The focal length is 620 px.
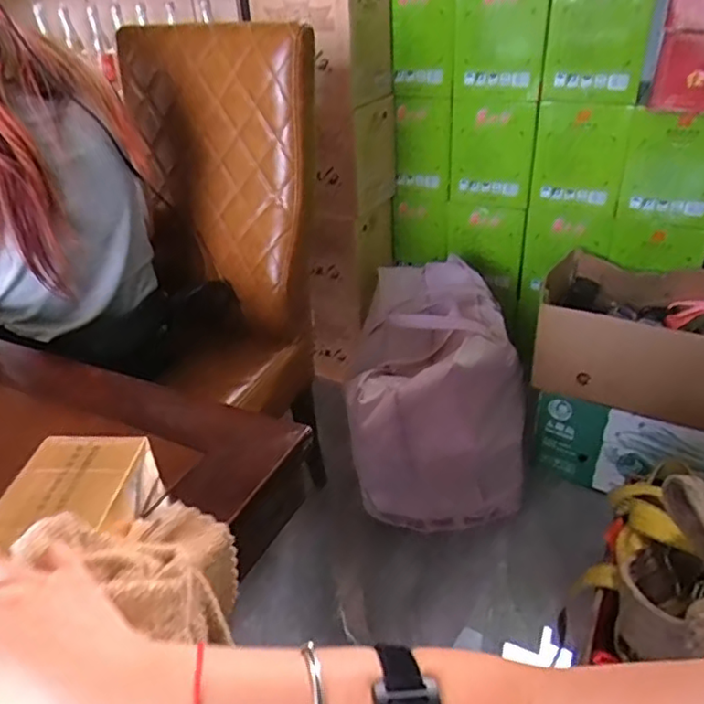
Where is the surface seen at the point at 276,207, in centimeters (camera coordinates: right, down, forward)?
(-13.9, -26.6, 114.8)

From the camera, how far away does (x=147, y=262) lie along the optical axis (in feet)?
3.539

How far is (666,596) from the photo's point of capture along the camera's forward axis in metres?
0.926

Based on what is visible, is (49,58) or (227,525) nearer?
(227,525)

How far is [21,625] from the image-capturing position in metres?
0.306

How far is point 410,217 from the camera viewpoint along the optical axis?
70.56 inches

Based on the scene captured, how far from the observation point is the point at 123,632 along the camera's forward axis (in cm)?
33.5

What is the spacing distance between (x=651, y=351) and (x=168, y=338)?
35.95 inches

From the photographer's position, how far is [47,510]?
1.496 feet

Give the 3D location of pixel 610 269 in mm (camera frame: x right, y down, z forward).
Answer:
(615, -197, 1489)

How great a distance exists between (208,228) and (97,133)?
0.301 meters

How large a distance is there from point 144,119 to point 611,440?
1183 mm

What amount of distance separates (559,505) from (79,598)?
1.348 metres

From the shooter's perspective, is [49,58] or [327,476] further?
[327,476]

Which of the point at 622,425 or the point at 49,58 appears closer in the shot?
the point at 49,58

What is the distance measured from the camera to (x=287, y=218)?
3.765 ft

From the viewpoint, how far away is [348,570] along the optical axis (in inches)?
59.88

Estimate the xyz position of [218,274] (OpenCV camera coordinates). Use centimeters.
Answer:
(-26.4, -15.3, 123.8)

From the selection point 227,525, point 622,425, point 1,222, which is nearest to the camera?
point 227,525

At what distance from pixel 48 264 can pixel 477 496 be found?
91.6 centimetres

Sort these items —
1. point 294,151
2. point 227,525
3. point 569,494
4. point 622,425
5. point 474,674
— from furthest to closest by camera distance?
point 569,494 > point 622,425 > point 294,151 > point 227,525 > point 474,674

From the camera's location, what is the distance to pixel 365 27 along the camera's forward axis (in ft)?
4.660

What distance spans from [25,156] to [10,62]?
0.125 meters
